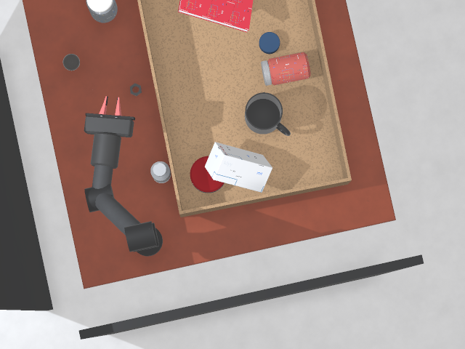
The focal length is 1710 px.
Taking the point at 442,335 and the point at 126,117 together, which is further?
the point at 442,335

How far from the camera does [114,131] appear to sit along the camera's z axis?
3.787 metres

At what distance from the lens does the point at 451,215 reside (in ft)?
16.042

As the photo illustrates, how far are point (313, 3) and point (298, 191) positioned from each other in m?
0.434

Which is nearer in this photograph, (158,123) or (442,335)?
(158,123)

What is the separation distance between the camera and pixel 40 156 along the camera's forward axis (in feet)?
16.066

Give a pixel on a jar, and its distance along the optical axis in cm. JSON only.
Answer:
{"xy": [285, 69], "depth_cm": 396.5}

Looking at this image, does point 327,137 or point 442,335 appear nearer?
point 327,137

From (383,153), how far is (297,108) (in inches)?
36.62

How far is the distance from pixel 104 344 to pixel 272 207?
1047mm

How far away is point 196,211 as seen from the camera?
3915mm

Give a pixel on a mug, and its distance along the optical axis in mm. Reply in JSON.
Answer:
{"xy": [264, 114], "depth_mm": 4016}

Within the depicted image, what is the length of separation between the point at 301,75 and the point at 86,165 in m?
0.546

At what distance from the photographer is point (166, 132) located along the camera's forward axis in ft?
12.912

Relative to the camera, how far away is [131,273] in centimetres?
399.0

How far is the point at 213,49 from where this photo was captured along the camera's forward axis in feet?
13.228

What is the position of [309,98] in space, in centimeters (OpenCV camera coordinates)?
(18.2, -17.9, 402.3)

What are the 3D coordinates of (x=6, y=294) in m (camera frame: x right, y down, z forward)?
(-0.512, 0.271, 3.871)

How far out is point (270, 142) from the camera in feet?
13.170
